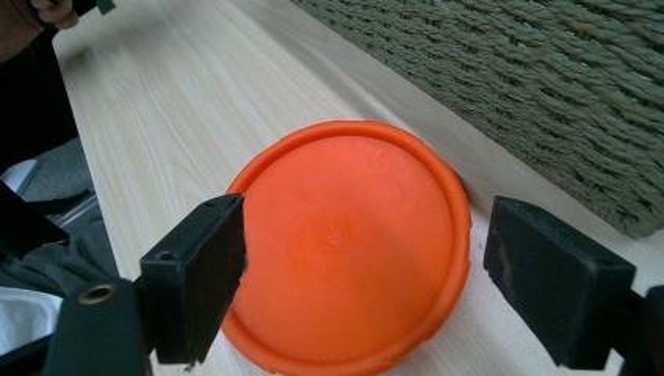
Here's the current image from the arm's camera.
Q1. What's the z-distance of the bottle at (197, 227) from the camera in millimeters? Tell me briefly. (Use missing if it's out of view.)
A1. missing

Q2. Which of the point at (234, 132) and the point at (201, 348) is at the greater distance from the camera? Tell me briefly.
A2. The point at (234, 132) sits farther back.

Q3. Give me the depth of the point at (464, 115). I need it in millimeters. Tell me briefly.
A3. Maybe 215 mm.

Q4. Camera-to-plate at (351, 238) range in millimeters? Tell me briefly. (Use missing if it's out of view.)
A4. Estimated at 194 mm.

